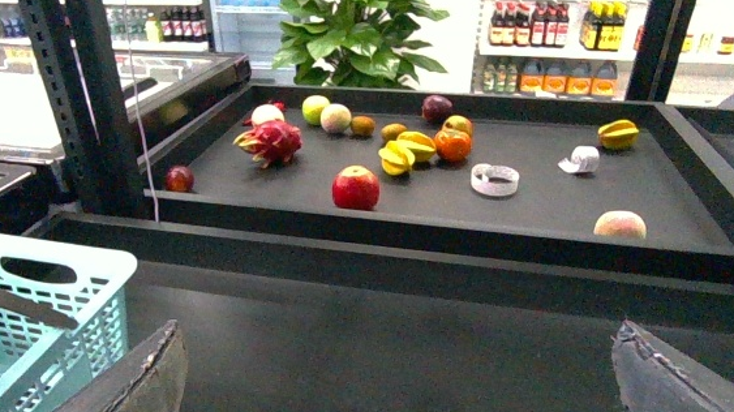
From the end effector fingertips to the basket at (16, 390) it is 45 cm.
